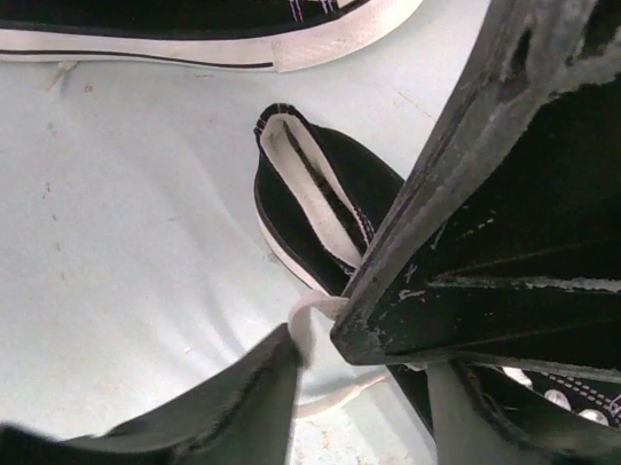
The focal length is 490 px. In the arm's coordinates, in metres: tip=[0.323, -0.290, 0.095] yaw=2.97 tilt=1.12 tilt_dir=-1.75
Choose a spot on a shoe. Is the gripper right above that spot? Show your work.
Shoe: at (283, 34)
Spot straight below the gripper: (358, 334)
Error right in the picture ≈ -0.036 m
Error up in the picture ≈ 0.151 m
Picture right, in the arm's axes = (cos(yaw), sin(yaw)) = (cos(2.97), sin(2.97)) = (-0.985, 0.171)
Picture up, in the arm's axes = (-sin(yaw), cos(yaw)) = (-0.171, -0.985)
Move = error right * picture right + error up * picture up = -0.036 * (-0.985, 0.171) + 0.151 * (-0.171, -0.985) = (0.010, -0.155) m
New position = tip + move = (0.323, -0.290) + (0.010, -0.155) = (0.333, -0.445) m
Length of the move = sqrt(0.010^2 + (-0.155)^2) = 0.155 m
Lined up (within 0.02 m)? 0.155 >= 0.02, so no
